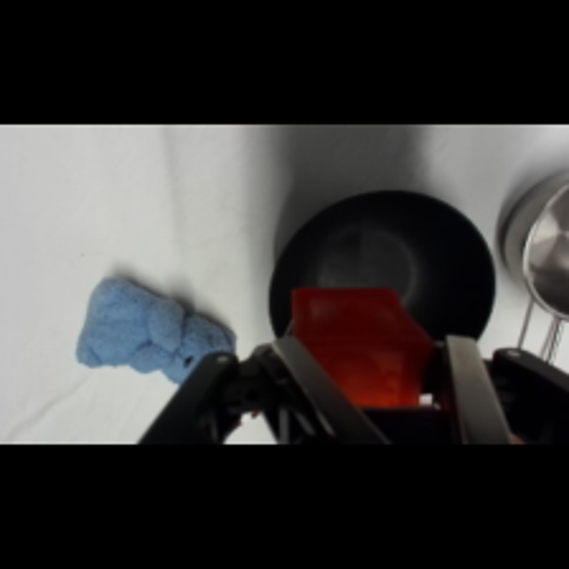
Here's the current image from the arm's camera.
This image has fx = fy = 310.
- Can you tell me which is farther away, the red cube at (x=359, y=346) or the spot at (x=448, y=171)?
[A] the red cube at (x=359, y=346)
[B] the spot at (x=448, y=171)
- B
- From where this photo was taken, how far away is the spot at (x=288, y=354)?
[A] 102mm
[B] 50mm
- A
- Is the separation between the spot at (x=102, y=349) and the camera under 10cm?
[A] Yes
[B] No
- B
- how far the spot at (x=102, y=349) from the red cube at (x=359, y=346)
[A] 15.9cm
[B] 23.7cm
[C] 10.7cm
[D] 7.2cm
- B
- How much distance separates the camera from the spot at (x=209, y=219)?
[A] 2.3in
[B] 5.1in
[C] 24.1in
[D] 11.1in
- D
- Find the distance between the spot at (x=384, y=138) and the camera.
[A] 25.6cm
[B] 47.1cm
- A
